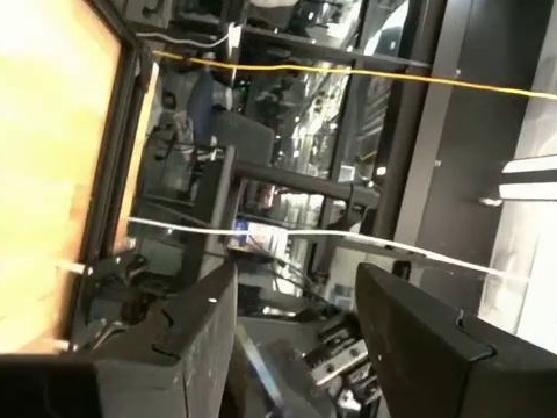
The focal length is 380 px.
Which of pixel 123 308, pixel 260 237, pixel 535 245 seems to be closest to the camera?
pixel 123 308

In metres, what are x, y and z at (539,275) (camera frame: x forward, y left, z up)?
(3.061, -2.025, -0.522)

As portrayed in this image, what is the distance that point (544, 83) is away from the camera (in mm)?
3141

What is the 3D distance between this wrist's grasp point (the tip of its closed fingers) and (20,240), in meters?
0.36

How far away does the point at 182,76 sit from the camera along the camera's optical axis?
335.9 centimetres

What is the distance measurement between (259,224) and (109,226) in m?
0.85

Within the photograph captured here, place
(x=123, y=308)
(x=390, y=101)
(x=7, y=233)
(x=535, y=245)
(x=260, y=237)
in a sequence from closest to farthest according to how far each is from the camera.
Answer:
(x=7, y=233)
(x=123, y=308)
(x=260, y=237)
(x=535, y=245)
(x=390, y=101)

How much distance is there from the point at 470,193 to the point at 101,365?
3829 mm

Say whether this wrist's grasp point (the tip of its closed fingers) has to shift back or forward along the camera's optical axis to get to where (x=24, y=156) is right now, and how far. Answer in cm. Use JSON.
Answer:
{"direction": "forward", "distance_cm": 23.1}

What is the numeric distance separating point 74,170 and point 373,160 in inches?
132.86

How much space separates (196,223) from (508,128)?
3389mm

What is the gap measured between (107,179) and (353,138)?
3358 mm

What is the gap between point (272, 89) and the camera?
359.7cm

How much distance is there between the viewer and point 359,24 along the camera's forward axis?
3188 mm

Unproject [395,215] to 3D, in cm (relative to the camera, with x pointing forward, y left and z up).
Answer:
(346.2, -103.9, -5.9)

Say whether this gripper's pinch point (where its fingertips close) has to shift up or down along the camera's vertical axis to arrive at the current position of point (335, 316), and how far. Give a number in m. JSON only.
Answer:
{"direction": "down", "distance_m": 0.055}

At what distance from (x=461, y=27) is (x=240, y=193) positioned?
9.863 feet

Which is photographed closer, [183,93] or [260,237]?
[260,237]

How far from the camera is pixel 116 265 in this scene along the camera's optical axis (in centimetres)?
59.2

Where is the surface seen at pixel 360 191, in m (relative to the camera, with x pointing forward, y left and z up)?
(1.040, -0.219, 0.048)

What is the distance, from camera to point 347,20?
317.8 centimetres

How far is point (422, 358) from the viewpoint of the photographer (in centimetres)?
6.9

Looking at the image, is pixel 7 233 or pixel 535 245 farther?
pixel 535 245

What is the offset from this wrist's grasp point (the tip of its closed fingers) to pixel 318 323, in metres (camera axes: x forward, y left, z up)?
(0.157, -0.026, -0.060)

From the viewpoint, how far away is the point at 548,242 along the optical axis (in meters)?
3.04

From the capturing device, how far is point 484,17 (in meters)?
3.20
